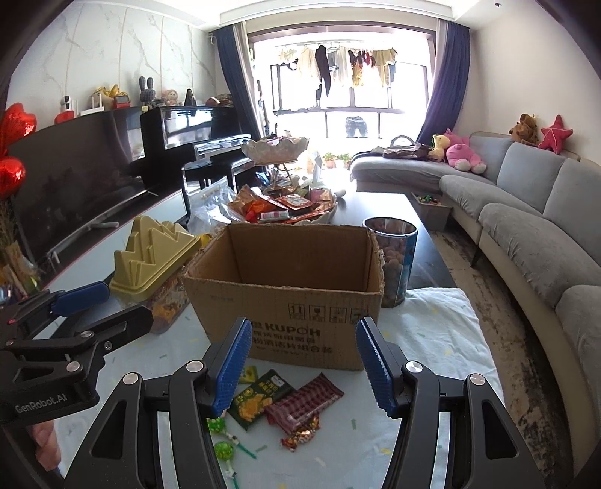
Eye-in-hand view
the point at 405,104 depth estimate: 2.76 m
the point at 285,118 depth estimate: 3.70 m
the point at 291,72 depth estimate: 2.82 m
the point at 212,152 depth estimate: 1.65 m
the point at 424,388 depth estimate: 0.06 m
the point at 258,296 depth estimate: 0.24 m
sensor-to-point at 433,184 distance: 1.58 m
